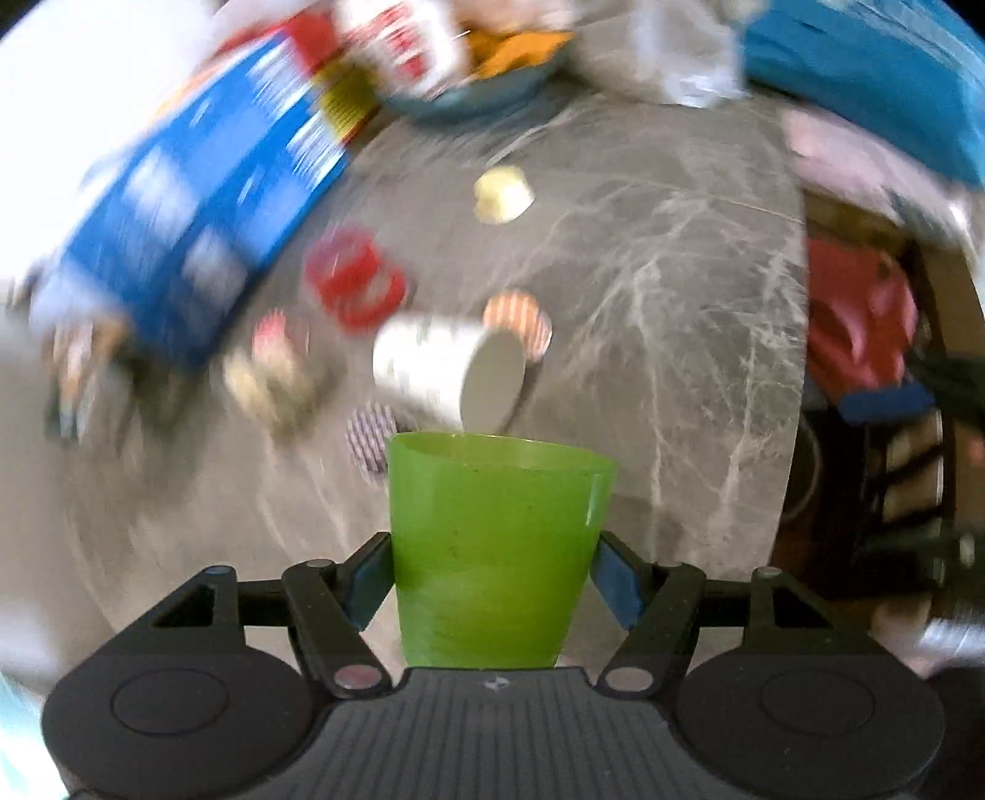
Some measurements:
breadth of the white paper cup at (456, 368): 5.9 centimeters
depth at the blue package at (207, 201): 32.8 centimeters
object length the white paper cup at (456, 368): 9.9 centimeters
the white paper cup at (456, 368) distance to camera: 24.8 centimeters
